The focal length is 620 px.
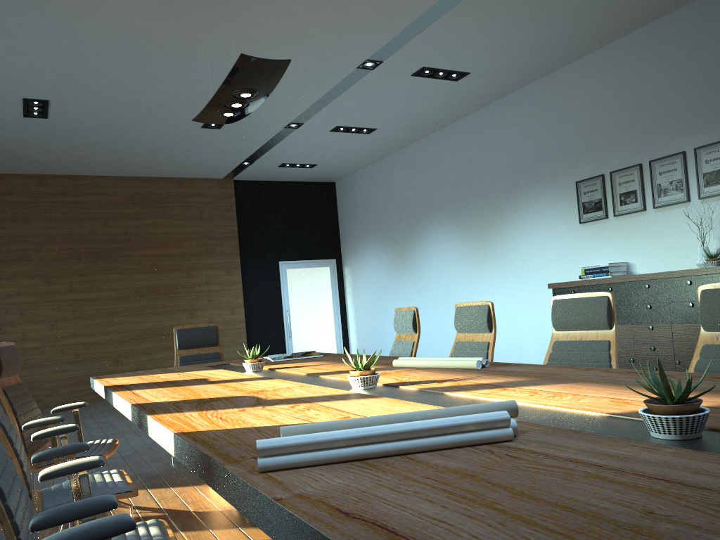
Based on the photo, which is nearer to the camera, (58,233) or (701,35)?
(701,35)

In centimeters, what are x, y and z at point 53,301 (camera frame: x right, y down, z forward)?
(-489, 4, 994)

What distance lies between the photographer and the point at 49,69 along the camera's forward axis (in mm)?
6049

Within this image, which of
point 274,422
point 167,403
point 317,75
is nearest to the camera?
point 274,422

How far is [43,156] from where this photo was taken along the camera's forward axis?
8.97 metres

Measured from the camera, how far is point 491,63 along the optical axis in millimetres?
6883

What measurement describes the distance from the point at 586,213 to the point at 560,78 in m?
1.63

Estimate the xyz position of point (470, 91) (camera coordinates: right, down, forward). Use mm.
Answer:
(1379, -2578, 7756)

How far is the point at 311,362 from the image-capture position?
4328 millimetres

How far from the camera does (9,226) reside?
31.8ft

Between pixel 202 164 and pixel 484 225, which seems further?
pixel 202 164

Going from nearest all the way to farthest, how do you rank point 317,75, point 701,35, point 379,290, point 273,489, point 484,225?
point 273,489 → point 701,35 → point 317,75 → point 484,225 → point 379,290

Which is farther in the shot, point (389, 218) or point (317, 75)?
point (389, 218)

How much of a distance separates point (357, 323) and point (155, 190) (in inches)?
174

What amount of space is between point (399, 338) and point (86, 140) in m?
5.82

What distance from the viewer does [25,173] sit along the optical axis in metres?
9.82

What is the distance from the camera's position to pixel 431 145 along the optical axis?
955cm

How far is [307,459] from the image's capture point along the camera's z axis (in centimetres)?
140

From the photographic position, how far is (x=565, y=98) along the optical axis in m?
7.17

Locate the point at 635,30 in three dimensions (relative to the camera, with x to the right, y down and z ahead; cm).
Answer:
(279, -272, 632)

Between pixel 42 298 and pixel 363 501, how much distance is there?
10106 millimetres

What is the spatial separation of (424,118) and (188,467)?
766 centimetres

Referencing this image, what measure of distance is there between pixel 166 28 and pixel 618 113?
4565 mm
